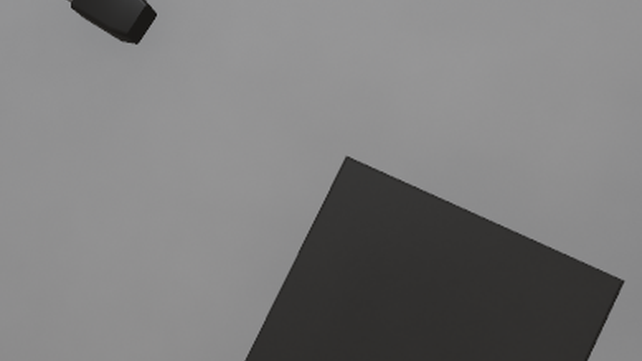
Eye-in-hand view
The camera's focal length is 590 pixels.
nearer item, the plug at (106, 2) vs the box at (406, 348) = box
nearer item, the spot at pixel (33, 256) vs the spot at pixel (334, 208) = spot at pixel (334, 208)
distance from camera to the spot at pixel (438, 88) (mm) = 185
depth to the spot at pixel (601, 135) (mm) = 174
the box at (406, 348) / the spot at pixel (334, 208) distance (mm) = 31
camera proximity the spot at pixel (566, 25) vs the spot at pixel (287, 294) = spot at pixel (287, 294)
